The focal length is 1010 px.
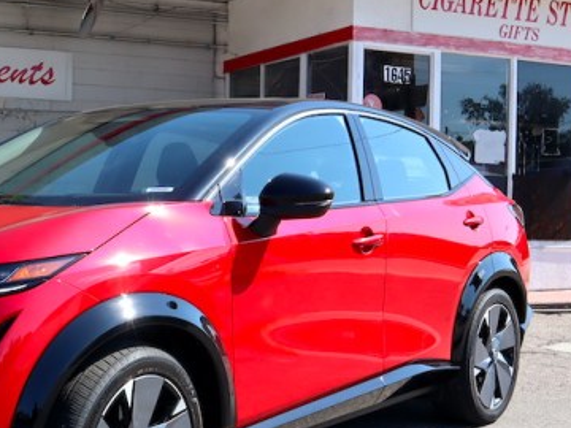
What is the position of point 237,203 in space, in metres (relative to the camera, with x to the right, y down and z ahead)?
(-0.19, -0.04, 3.90)

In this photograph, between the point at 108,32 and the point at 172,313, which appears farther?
the point at 108,32

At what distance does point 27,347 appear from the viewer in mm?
2992

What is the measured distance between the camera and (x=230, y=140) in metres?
4.18

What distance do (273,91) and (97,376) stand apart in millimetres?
9907

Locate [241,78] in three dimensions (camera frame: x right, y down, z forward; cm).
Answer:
(-60, -183, 1375)

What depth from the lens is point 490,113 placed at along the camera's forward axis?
12.5 metres

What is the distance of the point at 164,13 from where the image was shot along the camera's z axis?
1379 cm

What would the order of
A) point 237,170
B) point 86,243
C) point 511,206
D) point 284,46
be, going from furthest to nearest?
point 284,46 > point 511,206 > point 237,170 > point 86,243

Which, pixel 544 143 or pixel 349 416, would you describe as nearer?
pixel 349 416

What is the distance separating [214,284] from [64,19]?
10.2 meters

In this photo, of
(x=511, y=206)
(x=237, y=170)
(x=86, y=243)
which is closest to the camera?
(x=86, y=243)

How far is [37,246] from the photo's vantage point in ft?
10.3

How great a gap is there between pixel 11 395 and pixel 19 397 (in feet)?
0.09

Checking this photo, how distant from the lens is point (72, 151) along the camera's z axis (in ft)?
14.4

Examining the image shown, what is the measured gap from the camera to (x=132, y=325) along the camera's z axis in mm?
3284

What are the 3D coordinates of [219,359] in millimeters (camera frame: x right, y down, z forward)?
(-239, 527, 3650)

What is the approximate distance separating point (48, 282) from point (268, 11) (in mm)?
10322

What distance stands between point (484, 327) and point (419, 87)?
21.4ft

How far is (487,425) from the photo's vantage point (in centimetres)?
586

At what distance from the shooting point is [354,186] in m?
4.77

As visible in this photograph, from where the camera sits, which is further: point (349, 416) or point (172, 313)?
point (349, 416)

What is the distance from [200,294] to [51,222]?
24.4 inches
